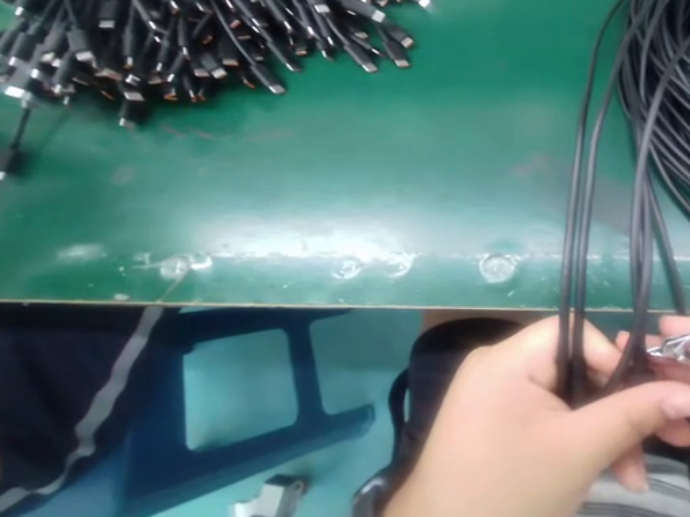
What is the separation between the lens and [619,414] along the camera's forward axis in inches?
5.25

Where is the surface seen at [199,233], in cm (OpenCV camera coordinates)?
(-7.8, -2.3, 30.7)

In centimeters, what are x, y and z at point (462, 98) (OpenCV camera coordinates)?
(6.9, -13.8, 25.8)

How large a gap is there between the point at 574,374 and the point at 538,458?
36 millimetres

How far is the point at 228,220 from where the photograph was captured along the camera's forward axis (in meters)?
0.301

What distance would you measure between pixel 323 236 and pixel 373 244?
0.102ft

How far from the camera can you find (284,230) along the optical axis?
0.283 meters

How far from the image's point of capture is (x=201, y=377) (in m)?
1.291

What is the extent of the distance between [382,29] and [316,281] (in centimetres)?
22.6

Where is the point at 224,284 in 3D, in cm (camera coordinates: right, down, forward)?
(-6.0, 1.6, 29.0)

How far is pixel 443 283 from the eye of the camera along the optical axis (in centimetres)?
23.1

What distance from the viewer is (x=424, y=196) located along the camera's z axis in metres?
0.249

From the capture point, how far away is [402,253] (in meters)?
0.246

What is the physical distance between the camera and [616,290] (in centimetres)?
18.8

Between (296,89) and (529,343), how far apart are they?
0.271 metres

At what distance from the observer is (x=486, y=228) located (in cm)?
22.7
